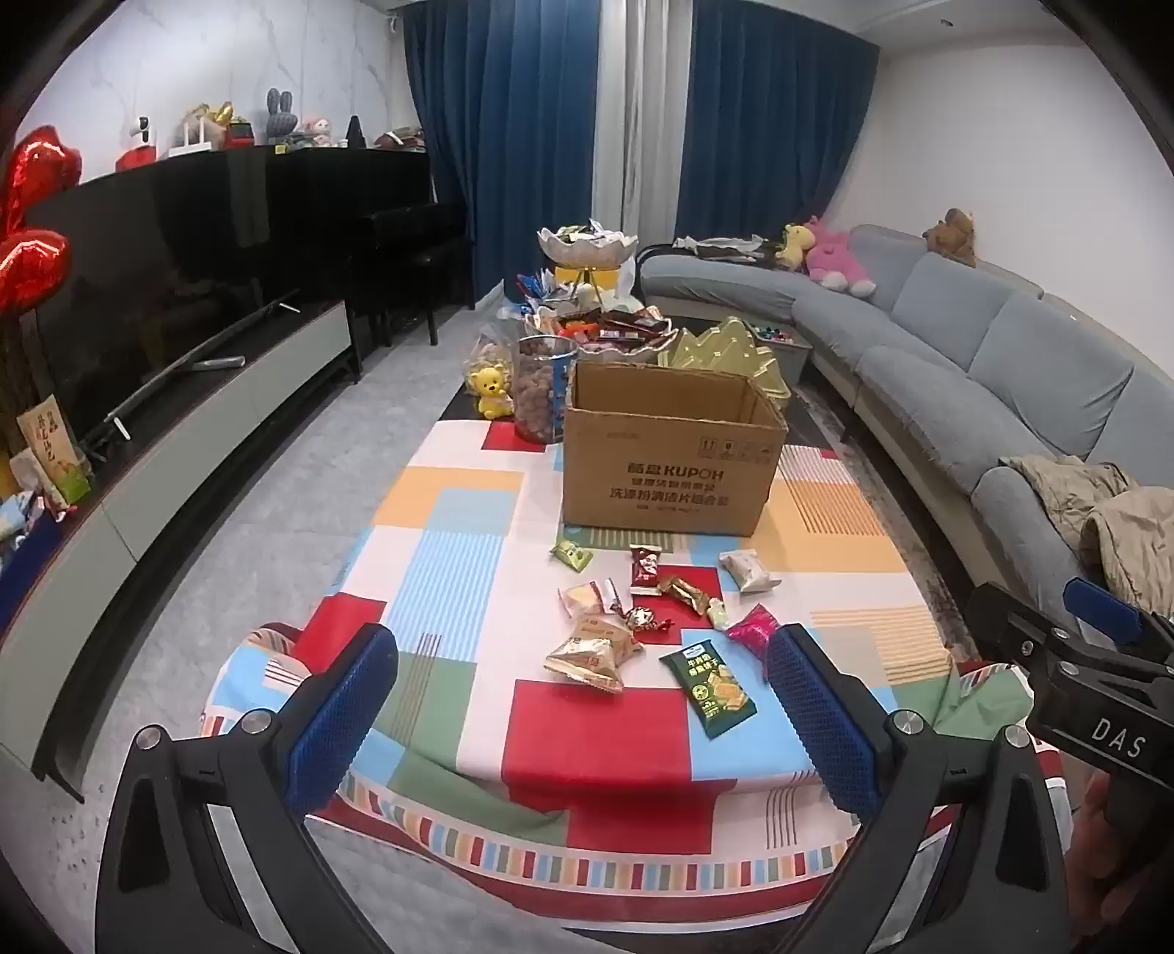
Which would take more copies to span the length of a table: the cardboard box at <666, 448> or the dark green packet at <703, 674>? the dark green packet
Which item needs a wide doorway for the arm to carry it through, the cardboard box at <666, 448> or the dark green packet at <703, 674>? the cardboard box
